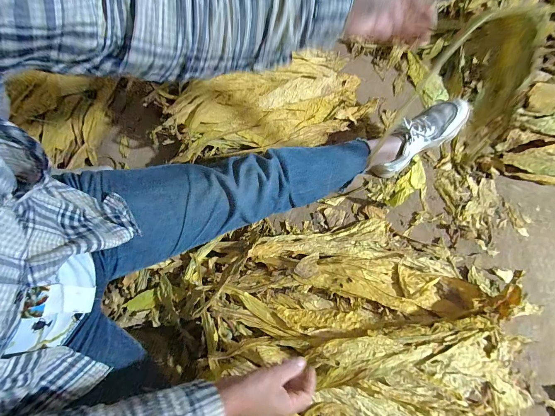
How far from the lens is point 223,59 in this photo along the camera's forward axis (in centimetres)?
29.3

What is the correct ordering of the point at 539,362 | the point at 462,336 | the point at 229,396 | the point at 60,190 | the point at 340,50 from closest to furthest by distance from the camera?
the point at 229,396 → the point at 60,190 → the point at 462,336 → the point at 539,362 → the point at 340,50

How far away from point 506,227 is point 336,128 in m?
0.589

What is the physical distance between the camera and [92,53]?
0.229m

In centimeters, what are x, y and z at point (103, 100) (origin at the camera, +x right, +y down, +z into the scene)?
(-51.7, -31.8, 76.7)

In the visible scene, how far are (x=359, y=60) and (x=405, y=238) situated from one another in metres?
0.653

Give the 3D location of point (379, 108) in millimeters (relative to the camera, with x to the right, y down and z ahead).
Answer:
(337, -328, 855)

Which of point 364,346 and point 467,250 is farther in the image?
point 467,250

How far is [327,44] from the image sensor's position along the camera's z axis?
30.8 cm

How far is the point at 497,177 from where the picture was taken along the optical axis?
2.665 feet

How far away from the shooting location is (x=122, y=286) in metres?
0.556

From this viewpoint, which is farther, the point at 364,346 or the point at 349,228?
the point at 349,228

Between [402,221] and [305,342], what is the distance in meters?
0.473

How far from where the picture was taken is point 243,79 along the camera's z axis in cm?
64.6

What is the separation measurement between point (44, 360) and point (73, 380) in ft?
0.188

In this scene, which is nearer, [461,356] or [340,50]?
[461,356]

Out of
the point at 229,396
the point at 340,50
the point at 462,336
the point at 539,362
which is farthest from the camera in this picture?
the point at 340,50

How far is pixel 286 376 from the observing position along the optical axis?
369 mm

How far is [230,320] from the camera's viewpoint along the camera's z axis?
521mm

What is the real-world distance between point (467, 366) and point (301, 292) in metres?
0.321

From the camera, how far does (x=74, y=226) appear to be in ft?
1.236

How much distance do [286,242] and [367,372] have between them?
0.306 m

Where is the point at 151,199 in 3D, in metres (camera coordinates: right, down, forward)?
(-0.219, -0.016, 0.450)
